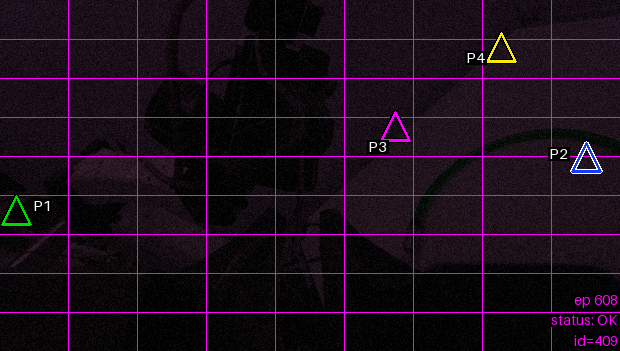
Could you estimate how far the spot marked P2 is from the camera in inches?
about 15.6 inches
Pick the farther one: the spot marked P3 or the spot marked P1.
the spot marked P1
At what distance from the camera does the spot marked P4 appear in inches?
about 28.3 inches
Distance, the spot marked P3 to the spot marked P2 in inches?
about 16.9 inches
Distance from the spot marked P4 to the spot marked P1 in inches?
about 121.9 inches
